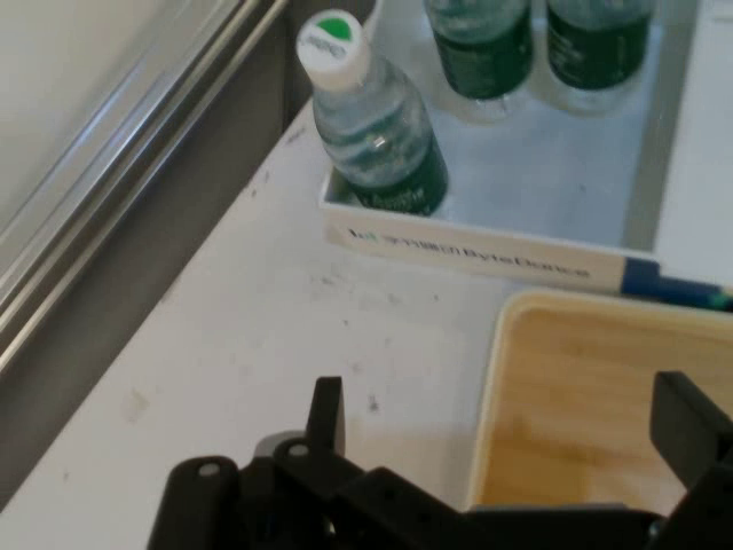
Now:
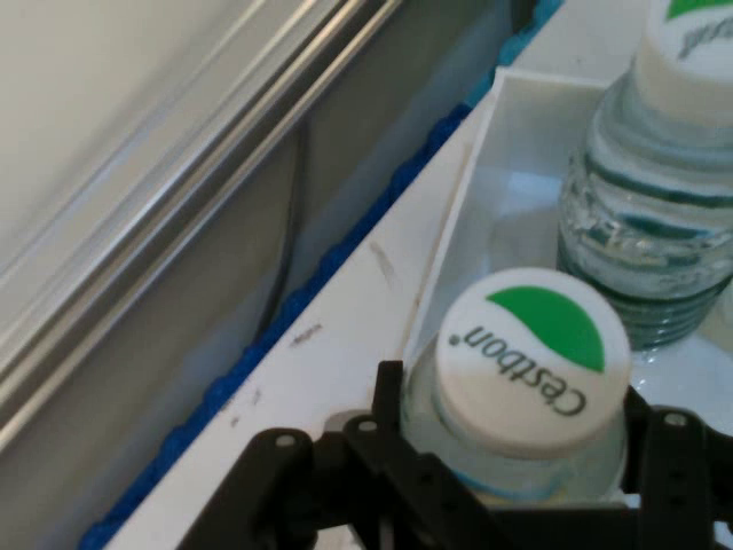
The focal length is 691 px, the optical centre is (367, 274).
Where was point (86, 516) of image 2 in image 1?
hidden
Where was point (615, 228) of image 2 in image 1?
[445, 0]
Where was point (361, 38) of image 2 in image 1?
out of view
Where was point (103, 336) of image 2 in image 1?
[158, 172]
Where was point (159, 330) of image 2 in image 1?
[193, 190]
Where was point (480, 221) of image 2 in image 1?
[401, 45]
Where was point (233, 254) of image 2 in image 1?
[243, 132]
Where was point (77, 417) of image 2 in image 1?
[139, 255]
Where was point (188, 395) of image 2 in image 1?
hidden
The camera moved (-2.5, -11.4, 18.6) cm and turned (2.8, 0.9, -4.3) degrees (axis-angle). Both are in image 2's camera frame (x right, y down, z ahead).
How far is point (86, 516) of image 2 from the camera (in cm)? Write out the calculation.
Match in image 1: hidden, so can't triangulate
Depth by eye ≈ 62.5 cm
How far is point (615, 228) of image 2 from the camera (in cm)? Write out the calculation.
Match in image 1: (445, 0)
Lens distortion: small
With the camera's turn undone = (445, 0) rotated by (-2.8, -0.9, 4.3) degrees = (451, 45)
Disparity in y = 45 − 228 = -183 px
Pixels from centre = 45 − 274 = -229 px
Depth = (focal length × move down − pixels from centre × move ahead) ÷ disparity = (691 × (-11.4) − (-229) × 18.6) ÷ (-183) = (-7877.4 − (-4259.4)) ÷ (-183) = -3618 ÷ (-183) = 19.8 cm
